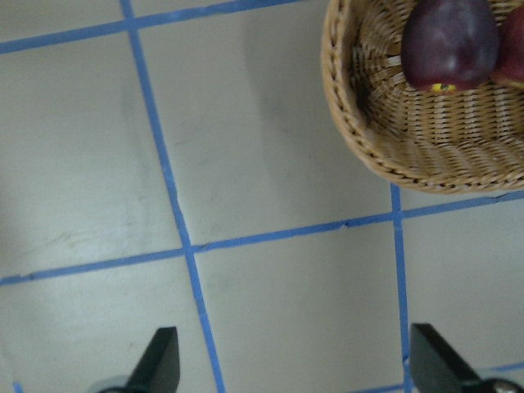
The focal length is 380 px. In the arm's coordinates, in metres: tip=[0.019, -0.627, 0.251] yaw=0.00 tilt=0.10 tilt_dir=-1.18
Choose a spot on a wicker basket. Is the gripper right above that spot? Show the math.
Wicker basket: pixel (428, 142)
Going straight down, the gripper lands at: (265, 201)
Offset right in the picture ~ 0.168 m
Offset up in the picture ~ 0.060 m
Picture right, in the arm's axes = (cos(yaw), sin(yaw)) = (cos(0.00), sin(0.00)) = (1.000, 0.000)
Picture up, in the arm's axes = (-sin(yaw), cos(yaw)) = (0.000, 1.000)
Move = offset right * picture right + offset up * picture up = 0.168 * (1.000, 0.000) + 0.060 * (0.000, 1.000) = (0.168, 0.060) m
New position = tip + move = (0.019, -0.627) + (0.168, 0.060) = (0.187, -0.567) m
Length of the move = sqrt(0.168**2 + 0.060**2) = 0.178 m
Lined up (within 0.02 m)? 0.178 >= 0.02, so no
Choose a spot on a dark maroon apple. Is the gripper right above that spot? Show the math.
Dark maroon apple: pixel (450, 38)
Going straight down, the gripper lands at: (265, 201)
Offset right in the picture ~ 0.157 m
Offset up in the picture ~ 0.151 m
Picture right, in the arm's axes = (cos(yaw), sin(yaw)) = (cos(0.00), sin(0.00)) = (1.000, 0.000)
Picture up, in the arm's axes = (-sin(yaw), cos(yaw)) = (0.000, 1.000)
Move = offset right * picture right + offset up * picture up = 0.157 * (1.000, 0.000) + 0.151 * (0.000, 1.000) = (0.157, 0.151) m
New position = tip + move = (0.019, -0.627) + (0.157, 0.151) = (0.176, -0.476) m
Length of the move = sqrt(0.157**2 + 0.151**2) = 0.218 m
Lined up (within 0.02 m)? 0.218 >= 0.02, so no
